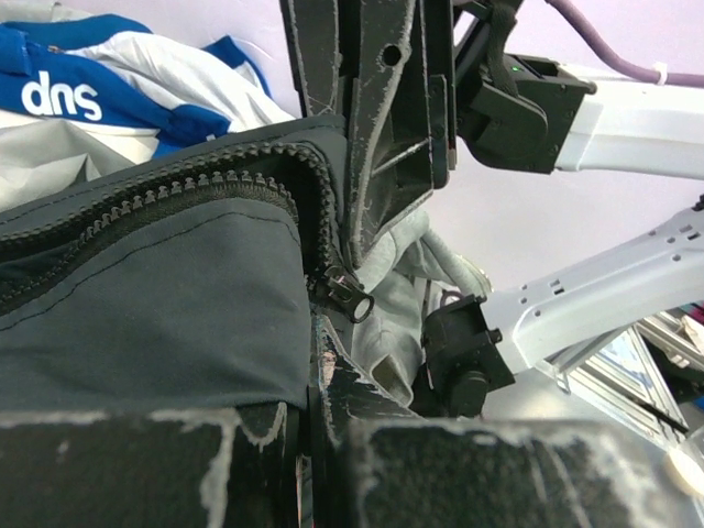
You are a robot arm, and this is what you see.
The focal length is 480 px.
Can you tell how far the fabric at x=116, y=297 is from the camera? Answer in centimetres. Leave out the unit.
9.7
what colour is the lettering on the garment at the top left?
the lettering is white.
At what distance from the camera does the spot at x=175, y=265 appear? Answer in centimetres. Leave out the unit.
10.1
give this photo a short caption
robot gripper at an open zippered bag
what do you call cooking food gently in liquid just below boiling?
simmering
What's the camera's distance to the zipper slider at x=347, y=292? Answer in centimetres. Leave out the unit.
15.8
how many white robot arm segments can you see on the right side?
two
